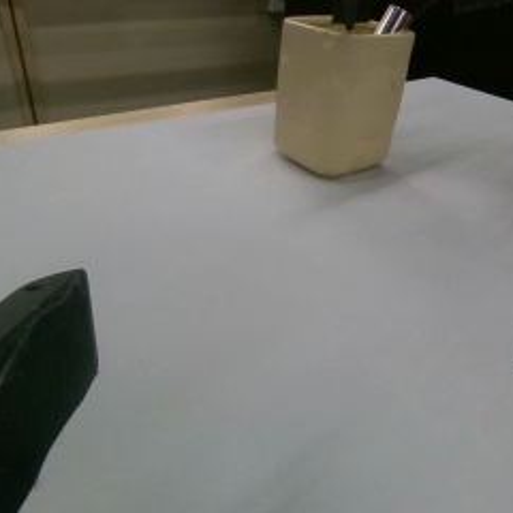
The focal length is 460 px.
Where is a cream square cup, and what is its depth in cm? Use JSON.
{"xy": [343, 69], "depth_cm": 32.2}
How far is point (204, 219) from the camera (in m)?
0.312
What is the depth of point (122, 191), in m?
0.336
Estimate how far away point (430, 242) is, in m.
0.310
